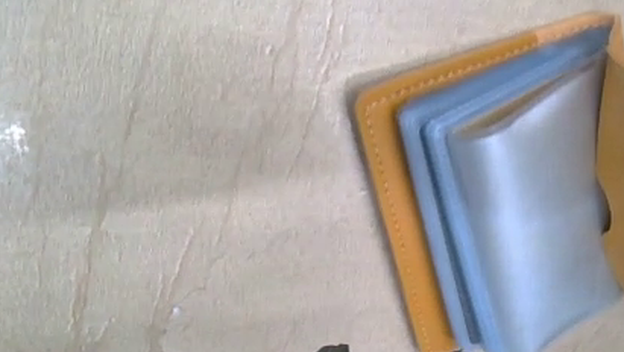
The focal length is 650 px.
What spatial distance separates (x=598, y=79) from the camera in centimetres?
18.9

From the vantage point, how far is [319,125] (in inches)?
7.42

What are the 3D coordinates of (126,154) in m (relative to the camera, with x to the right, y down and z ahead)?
(-0.047, -0.005, 0.183)

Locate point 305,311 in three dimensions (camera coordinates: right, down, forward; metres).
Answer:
(-0.002, 0.044, 0.214)

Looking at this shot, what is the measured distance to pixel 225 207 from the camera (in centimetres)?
19.3

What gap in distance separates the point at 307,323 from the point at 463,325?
0.053 meters

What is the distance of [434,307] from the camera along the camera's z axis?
0.722ft

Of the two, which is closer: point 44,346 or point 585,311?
point 44,346

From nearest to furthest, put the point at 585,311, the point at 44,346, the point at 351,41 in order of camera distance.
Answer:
the point at 351,41 < the point at 44,346 < the point at 585,311

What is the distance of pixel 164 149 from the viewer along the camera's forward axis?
18.4 centimetres

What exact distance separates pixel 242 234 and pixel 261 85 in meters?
0.045

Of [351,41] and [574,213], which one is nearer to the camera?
[351,41]

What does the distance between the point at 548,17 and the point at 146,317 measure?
14.9 centimetres

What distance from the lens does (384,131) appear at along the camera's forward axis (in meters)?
0.190

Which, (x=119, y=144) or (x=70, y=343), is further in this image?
(x=70, y=343)

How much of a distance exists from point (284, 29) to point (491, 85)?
0.059 meters

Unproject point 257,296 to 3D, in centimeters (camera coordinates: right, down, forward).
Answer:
(-1.7, 3.8, 20.7)

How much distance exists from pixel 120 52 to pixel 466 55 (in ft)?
0.298

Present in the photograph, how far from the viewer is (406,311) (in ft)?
0.727

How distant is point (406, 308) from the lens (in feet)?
0.724

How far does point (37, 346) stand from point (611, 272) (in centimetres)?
18.6

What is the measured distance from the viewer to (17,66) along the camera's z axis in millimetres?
170

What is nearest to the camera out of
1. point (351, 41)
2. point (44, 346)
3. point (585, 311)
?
point (351, 41)
